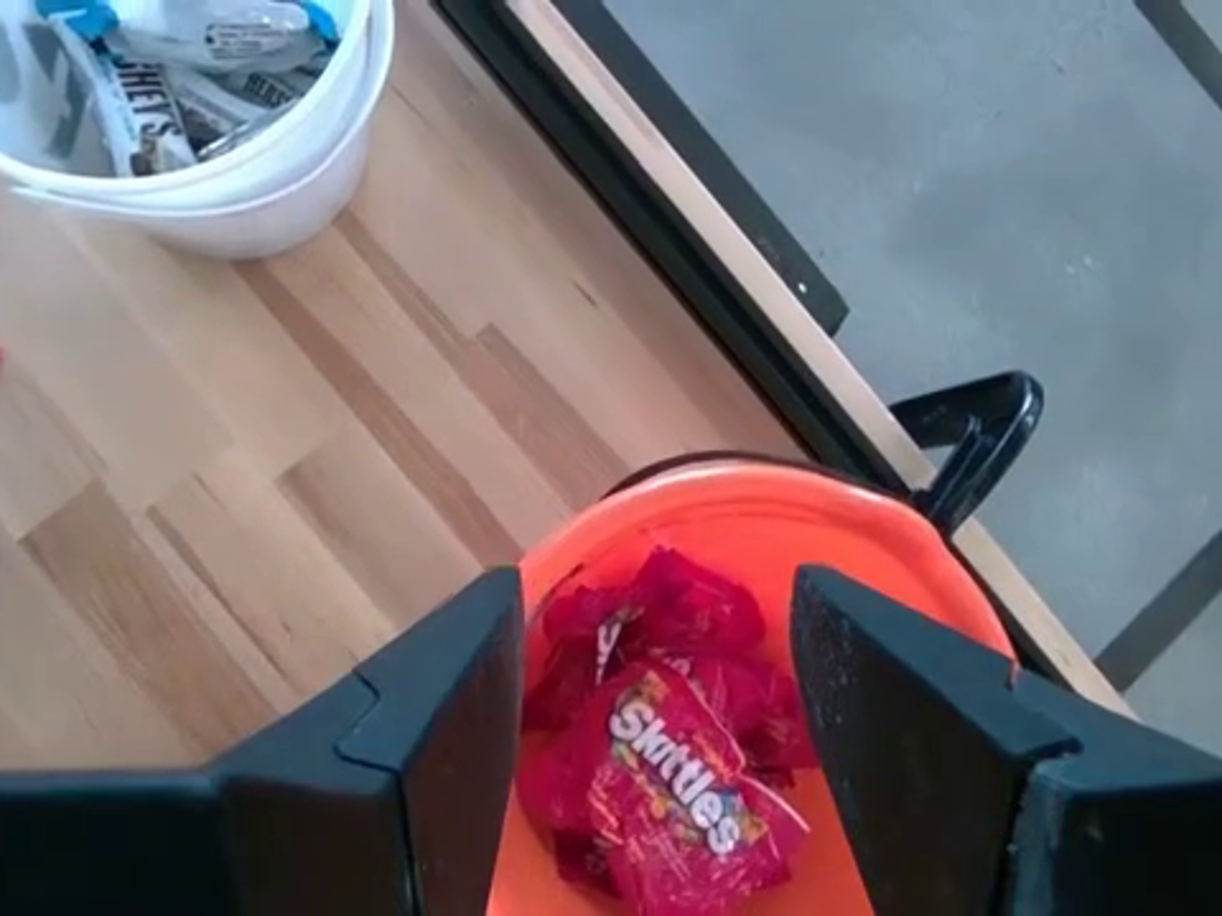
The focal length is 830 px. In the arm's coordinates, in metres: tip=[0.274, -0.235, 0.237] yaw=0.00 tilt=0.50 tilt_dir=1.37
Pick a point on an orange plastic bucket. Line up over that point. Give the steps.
Orange plastic bucket: at (958, 599)
Spot straight below the gripper: (581, 577)
Error right in the picture ≈ 0.109 m
Error up in the picture ≈ -0.006 m
Picture right, in the arm's axes = (cos(yaw), sin(yaw)) = (cos(0.00), sin(0.00)) = (1.000, 0.000)
Picture up, in the arm's axes = (-sin(yaw), cos(yaw)) = (0.000, 1.000)
Move = error right × picture right + error up × picture up = 0.109 × (1.000, 0.000) + (-0.006) × (0.000, 1.000) = (0.109, -0.006) m
Target = tip + move = (0.274, -0.235) + (0.109, -0.006) = (0.383, -0.241) m
Distance to move = √(0.109² + (-0.006)²) = 0.109 m
Already lined up (within 0.02 m)? 0.109 ≥ 0.02, so no
